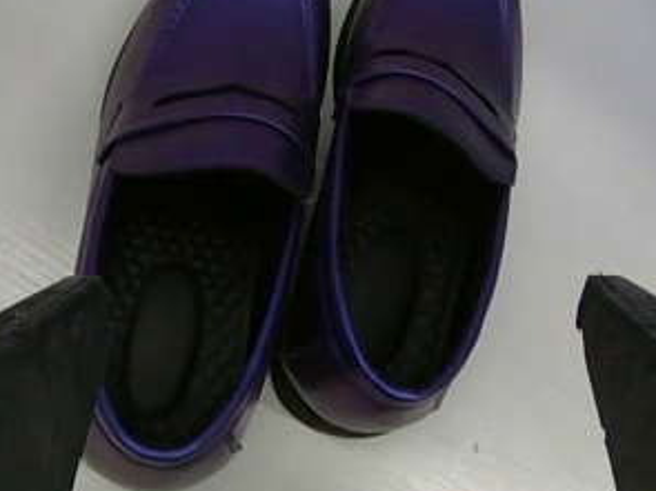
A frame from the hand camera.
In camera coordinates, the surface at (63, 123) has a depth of forty-two centimetres.
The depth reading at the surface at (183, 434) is thirty-five centimetres.
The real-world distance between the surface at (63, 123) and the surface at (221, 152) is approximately twelve centimetres.
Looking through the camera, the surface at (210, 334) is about thirty-eight centimetres away.
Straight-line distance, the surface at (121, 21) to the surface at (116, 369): eighteen centimetres.
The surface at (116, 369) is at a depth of thirty-seven centimetres.
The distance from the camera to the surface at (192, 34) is thirty-nine centimetres.
